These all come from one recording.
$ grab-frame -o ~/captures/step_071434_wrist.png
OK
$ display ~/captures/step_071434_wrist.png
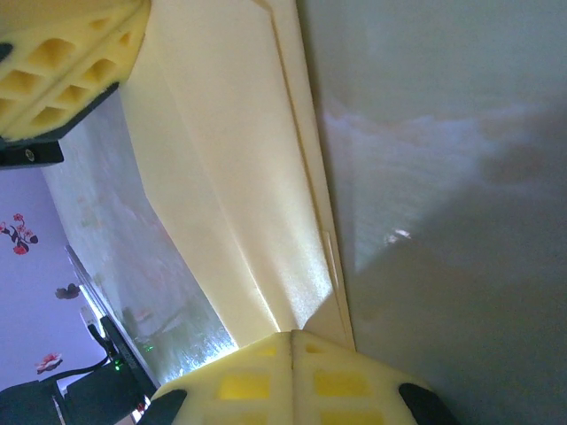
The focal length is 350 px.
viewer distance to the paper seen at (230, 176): 0.089 meters
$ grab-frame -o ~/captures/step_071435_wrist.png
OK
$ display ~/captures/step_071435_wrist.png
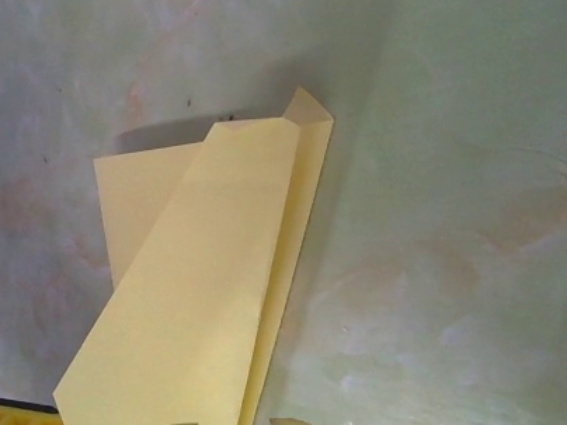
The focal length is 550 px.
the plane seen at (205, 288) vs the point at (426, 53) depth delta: 0.038 meters
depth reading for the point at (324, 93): 0.120 meters
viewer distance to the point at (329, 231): 0.124 meters
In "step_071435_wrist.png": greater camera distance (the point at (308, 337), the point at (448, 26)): The point at (308, 337)
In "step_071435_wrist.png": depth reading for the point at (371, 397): 0.122 meters
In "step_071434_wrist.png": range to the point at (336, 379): 0.071 meters
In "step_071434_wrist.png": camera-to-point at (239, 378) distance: 0.071 meters
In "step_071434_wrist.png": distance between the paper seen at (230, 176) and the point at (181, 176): 0.032 meters
